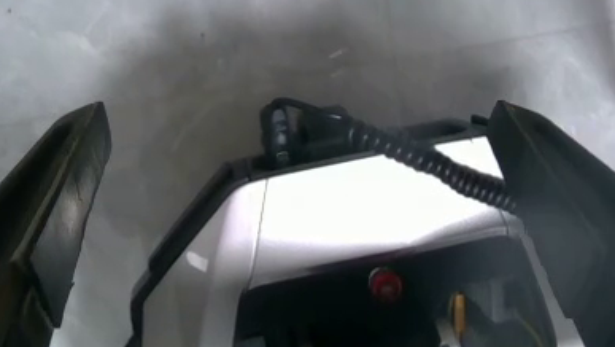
Prompt: What's the range from the camera to pixel x=129, y=164? (Unit: cm) Answer in a sentence.
Response: From the lens, pixel x=129, y=164 is about 65.4 cm away.

Prompt: Depth to pixel x=73, y=78, please. (Unit: cm) Answer in a sentence.
Response: Measured from the camera, pixel x=73, y=78 is 59.6 cm away.

Prompt: Quick one: depth of pixel x=263, y=35? (Unit: cm) Answer in a sentence.
Response: Pixel x=263, y=35 has a depth from the camera of 62.9 cm.

Prompt: I'm wondering how far pixel x=261, y=8 is from pixel x=73, y=78. (Unit: cm) Answer in a sentence.
Response: Measured point to point, pixel x=73, y=78 and pixel x=261, y=8 are 24.1 cm apart.

Prompt: Looking at this photo, would you say pixel x=498, y=2 is nearer to the camera than pixel x=250, y=300?
Response: no

Prompt: Guess how far pixel x=445, y=328 is from the lens. (Unit: cm) Answer in a sentence.
Response: Judging by eye, pixel x=445, y=328 is 58.1 cm from the camera.

